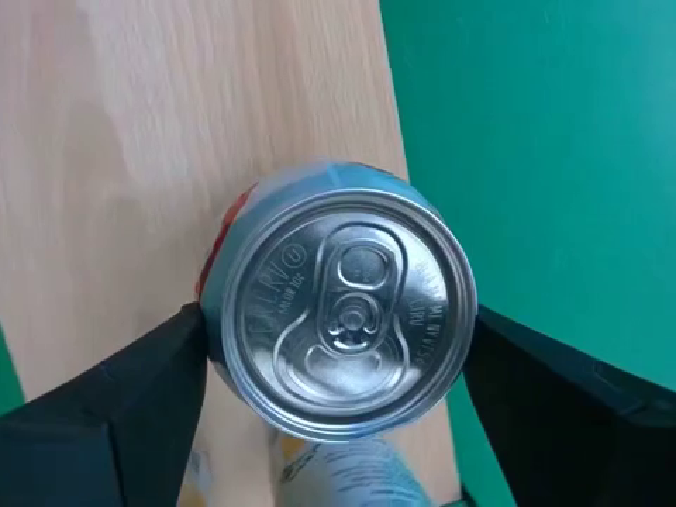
How far into the scene is the point at column 452, row 189, counting from the camera? A rough figure will do.
about 27 cm
Tell me which of the point at column 34, row 233 and the point at column 478, row 348 sits nearer to the lens.
the point at column 478, row 348
The point at column 302, row 320 or the point at column 257, row 141: which one is farther away from the camera?
the point at column 257, row 141
At what distance from the camera does the point at column 642, row 192 appear? A rough figure will do.
about 30 cm
I'd like the distance from the camera to the point at column 328, row 240. A rough figure will do.
about 9 cm
